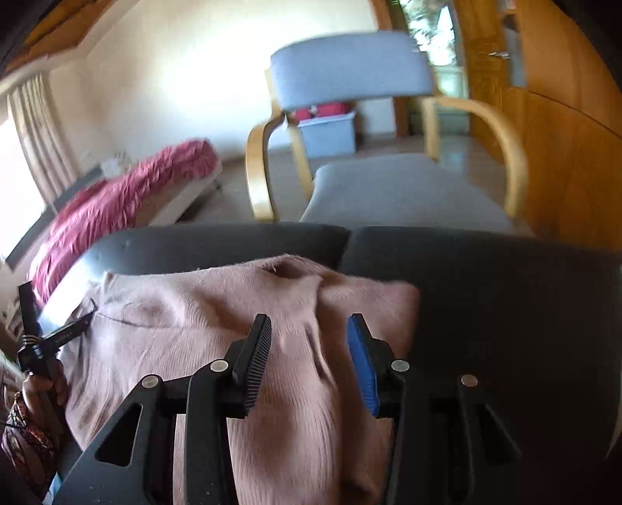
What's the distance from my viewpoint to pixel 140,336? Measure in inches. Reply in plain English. In this image, the depth of pixel 140,336 is roughly 7.4 in.
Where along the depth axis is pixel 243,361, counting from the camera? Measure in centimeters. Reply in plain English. The estimated depth of pixel 243,361 from the camera is 7.9 cm.
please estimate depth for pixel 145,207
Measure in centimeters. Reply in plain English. Pixel 145,207 sits 118.7 cm from the camera.
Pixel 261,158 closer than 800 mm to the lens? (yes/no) yes
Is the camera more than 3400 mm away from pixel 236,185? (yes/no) no
